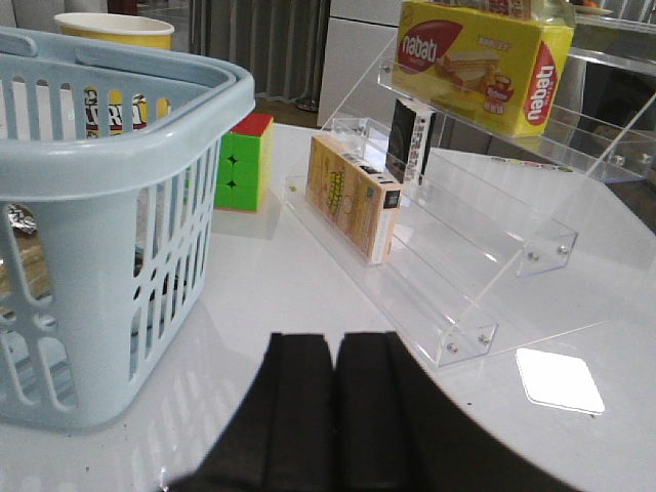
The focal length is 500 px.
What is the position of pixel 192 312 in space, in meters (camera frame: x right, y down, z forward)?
(-0.107, 0.063, 0.408)

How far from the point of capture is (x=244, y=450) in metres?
0.07

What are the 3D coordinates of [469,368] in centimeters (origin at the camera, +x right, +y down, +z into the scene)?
(11.1, 10.3, 38.9)

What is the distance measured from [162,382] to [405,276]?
25.0cm

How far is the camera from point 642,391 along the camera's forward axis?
1.279 ft

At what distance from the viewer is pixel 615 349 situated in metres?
0.43

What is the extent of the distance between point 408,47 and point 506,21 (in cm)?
13.7

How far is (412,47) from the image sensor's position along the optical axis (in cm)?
53.7

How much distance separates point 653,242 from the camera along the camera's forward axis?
2.125 feet

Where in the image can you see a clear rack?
(482,257)

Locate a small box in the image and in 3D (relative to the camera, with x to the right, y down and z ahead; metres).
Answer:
[351,196], at (0.026, -0.038, 0.508)

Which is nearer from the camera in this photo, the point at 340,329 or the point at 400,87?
the point at 340,329

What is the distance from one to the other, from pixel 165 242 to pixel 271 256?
21.2 cm

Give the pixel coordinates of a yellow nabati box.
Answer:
[482, 56]

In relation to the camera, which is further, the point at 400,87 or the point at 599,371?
the point at 400,87

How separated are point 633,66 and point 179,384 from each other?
1.341 ft

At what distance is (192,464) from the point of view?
0.29m

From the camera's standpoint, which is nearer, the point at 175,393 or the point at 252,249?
the point at 175,393

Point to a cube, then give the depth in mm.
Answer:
(244, 163), 546 mm

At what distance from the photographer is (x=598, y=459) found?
326mm

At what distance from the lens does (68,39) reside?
381mm
